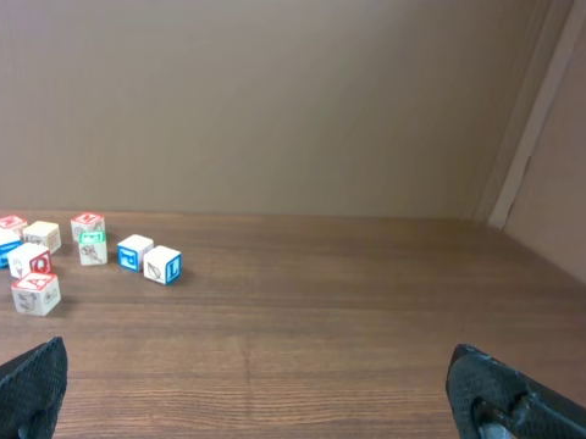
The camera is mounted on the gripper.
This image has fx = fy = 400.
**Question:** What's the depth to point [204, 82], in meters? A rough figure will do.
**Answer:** 0.54 m.

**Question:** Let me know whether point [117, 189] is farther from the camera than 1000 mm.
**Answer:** No.

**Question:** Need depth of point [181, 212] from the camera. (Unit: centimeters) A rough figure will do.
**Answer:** 61 cm.

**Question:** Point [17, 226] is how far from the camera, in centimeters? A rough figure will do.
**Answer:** 46 cm.

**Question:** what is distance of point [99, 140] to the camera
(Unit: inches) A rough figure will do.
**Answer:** 21 in.

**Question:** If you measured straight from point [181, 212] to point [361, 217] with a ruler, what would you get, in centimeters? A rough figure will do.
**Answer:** 30 cm.

